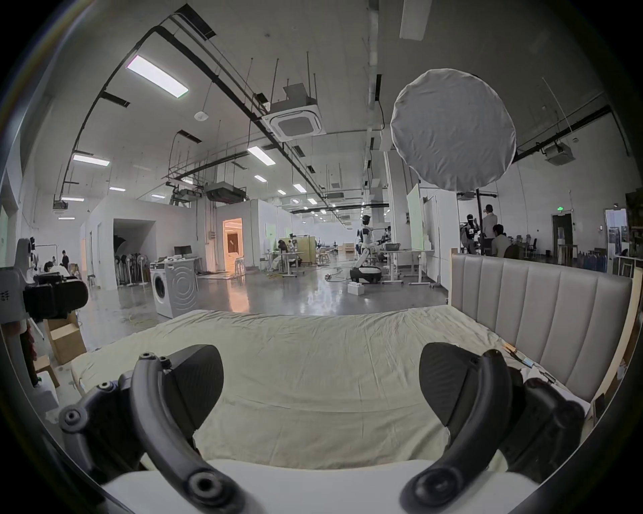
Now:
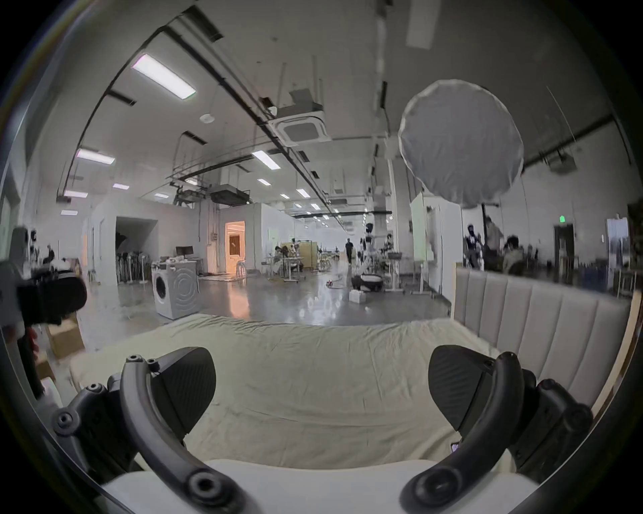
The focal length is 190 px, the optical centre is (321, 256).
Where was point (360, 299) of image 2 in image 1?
[359, 291]
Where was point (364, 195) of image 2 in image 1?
[360, 188]
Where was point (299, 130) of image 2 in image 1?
[293, 125]
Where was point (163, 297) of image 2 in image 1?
[162, 297]
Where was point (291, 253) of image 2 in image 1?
[289, 248]
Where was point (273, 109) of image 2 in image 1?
[267, 105]
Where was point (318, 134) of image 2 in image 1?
[312, 128]
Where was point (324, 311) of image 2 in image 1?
[323, 305]
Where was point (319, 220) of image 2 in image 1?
[316, 214]
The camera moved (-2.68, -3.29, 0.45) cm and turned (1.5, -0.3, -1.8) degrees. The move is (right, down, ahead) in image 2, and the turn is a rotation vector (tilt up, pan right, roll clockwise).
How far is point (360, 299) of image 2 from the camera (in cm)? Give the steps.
Match in image 1: (359, 291)
Lens distortion: small
Without the rotation = (359, 291) rotated by (-1.5, 0.3, 1.8) degrees = (359, 297)
Disparity in y = 297 - 299 = -2 px, too small to triangulate
Depth ≈ 325.3 cm
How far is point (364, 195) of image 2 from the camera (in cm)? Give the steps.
Match in image 1: (360, 188)
Lens distortion: small
Without the rotation = (360, 188) rotated by (-1.5, 0.3, 1.8) degrees = (363, 195)
Disparity in x = 363 - 364 = -1 px, too small to triangulate
Depth ≈ 791.6 cm
